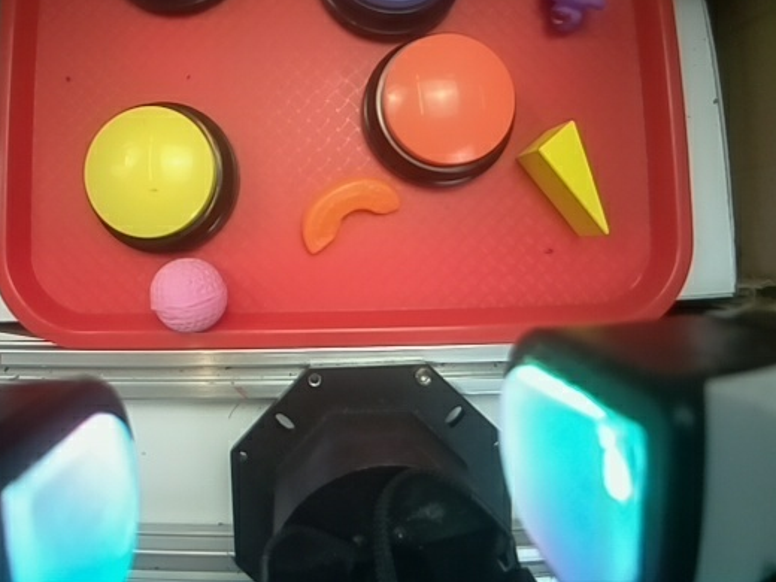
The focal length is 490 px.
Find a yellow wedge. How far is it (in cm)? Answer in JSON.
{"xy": [564, 173], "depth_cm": 26.7}
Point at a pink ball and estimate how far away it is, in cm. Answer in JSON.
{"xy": [188, 294], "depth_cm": 25.3}
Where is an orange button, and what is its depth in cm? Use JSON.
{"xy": [443, 102], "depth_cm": 26.4}
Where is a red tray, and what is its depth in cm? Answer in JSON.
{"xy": [587, 270], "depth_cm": 29.3}
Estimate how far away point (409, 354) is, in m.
0.278
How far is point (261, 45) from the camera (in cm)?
29.3
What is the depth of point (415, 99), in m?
0.264
